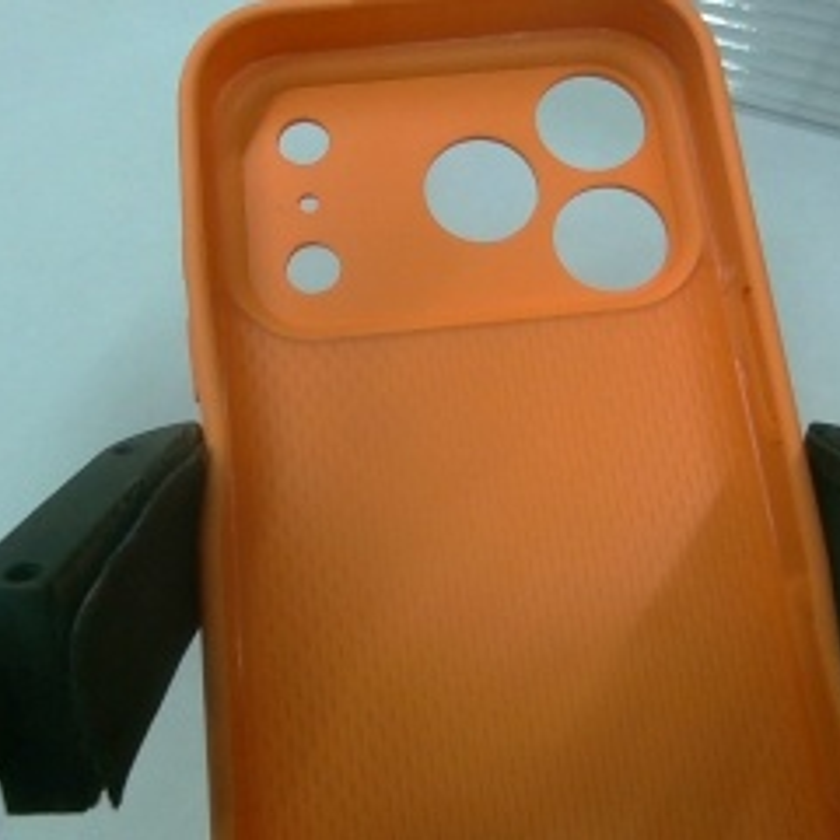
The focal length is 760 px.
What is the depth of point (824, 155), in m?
0.21
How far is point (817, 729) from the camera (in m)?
0.08
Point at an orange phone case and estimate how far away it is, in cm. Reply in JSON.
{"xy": [523, 638], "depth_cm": 8.5}
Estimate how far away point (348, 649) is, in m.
0.08
